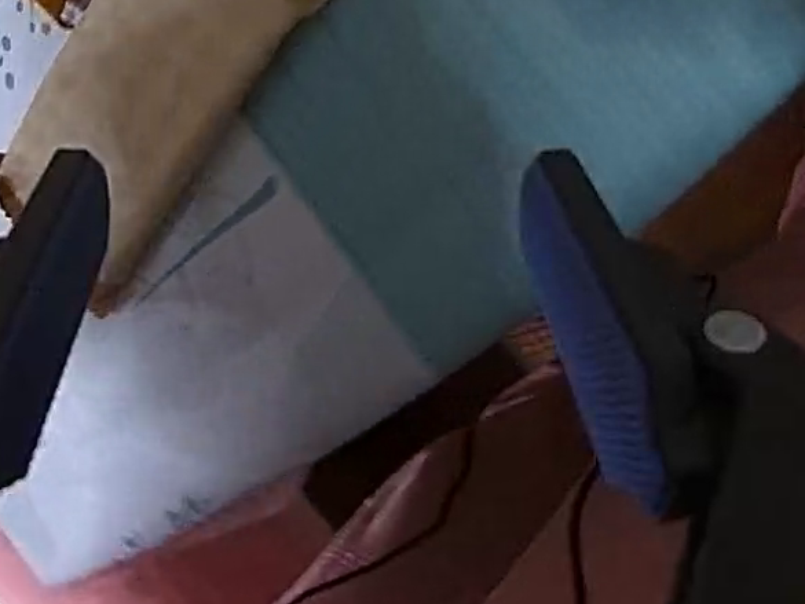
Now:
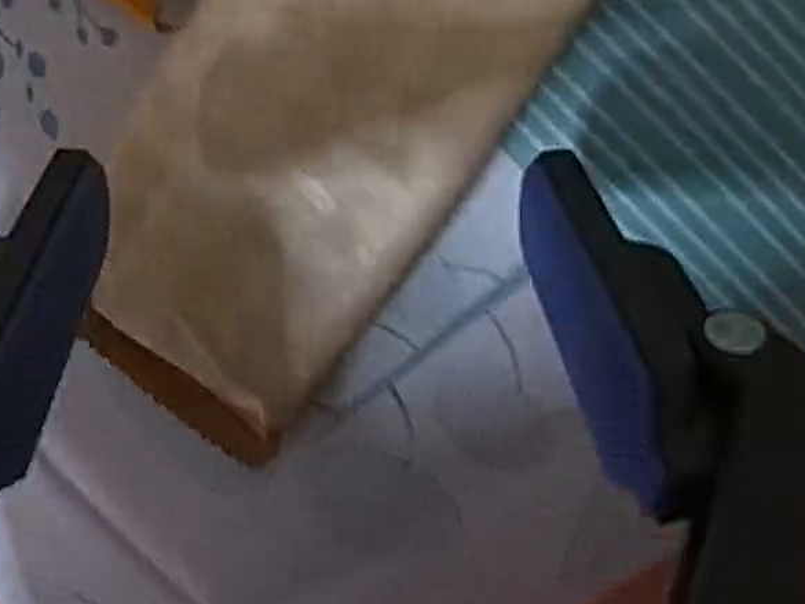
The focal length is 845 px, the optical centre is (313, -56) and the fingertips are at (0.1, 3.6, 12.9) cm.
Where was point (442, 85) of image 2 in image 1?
[199, 75]
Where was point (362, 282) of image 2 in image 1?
[155, 196]
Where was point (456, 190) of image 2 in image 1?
[211, 140]
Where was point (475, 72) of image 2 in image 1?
[218, 70]
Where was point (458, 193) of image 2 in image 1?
[213, 142]
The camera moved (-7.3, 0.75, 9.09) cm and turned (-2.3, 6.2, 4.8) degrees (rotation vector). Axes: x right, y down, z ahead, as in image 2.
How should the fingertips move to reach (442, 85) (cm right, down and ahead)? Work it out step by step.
Same point in image 1: (199, 75)
Lens distortion: small
Without the rotation = (199, 75) rotated by (2.3, -6.2, -4.8) degrees = (115, 56)
Disparity in x = 115 - 442 = -327 px
Pixels from centre = 115 - 313 = -198 px
Depth = (focal length * move right - pixels from centre * move ahead) / disparity = (845 * (-7.3) - (-198) * 9.09) / (-327) = (-6168.5 - (-1799.82)) / (-327) = -4368.68 / (-327) = 13.4 cm
Right of the camera = (x - centre x) * depth / focal length = (442 - 313) * 13.4 / 845 = 2.0 cm
Down from the camera = (y - centre y) * depth / focal length = (85 - (-56)) * 13.4 / 845 = 2.2 cm
From the fingertips = (right, down, depth) - fingertips = (2.0, 2.2, 13.4) - (0.1, 3.6, 12.9) = (1.9, -1.4, 0.5) cm
Between the fingers? maybe
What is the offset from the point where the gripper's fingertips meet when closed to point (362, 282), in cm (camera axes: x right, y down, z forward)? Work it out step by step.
Same point in image 1: (155, 196)
Lens distortion: noticeable, but triangulation still works here
Without the rotation = (155, 196) rotated by (2.3, -6.2, -4.8) degrees = (81, 182)
Disparity in x = 81 - 362 = -281 px
Pixels from centre = 81 - 313 = -232 px
Depth = (focal length * move right - pixels from centre * move ahead) / disparity = (845 * (-7.3) - (-232) * 9.09) / (-281) = (-6168.5 - (-2108.88)) / (-281) = -4059.62 / (-281) = 14.4 cm
Right of the camera ≈ 0.9 cm
Down from the camera ≈ 6.1 cm
From the fingertips = (right, down, depth) - fingertips = (0.9, 6.1, 14.4) - (0.1, 3.6, 12.9) = (0.8, 2.5, 1.5) cm
Between the fingers? no
